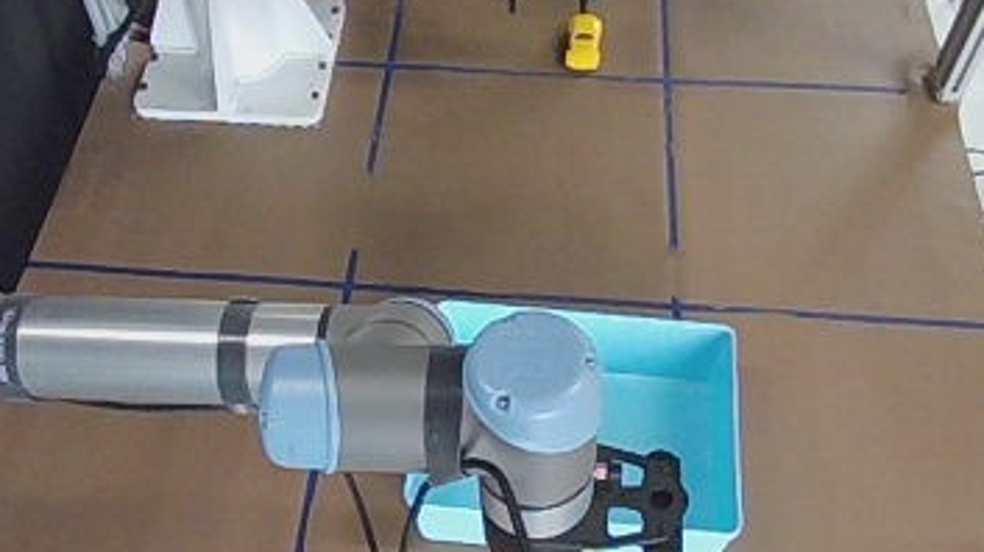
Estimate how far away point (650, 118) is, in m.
1.416
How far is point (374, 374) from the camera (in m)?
0.575
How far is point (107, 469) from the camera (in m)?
1.115
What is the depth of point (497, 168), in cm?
136.5
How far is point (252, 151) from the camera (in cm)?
138.5
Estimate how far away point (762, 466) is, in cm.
111.9
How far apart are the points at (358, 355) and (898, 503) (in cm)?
74.0
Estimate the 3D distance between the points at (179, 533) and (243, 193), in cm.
47.5
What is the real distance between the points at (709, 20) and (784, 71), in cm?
14.5
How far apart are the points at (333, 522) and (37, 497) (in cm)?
31.8
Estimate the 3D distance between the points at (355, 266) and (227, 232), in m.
0.175
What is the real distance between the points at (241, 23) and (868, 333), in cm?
89.0
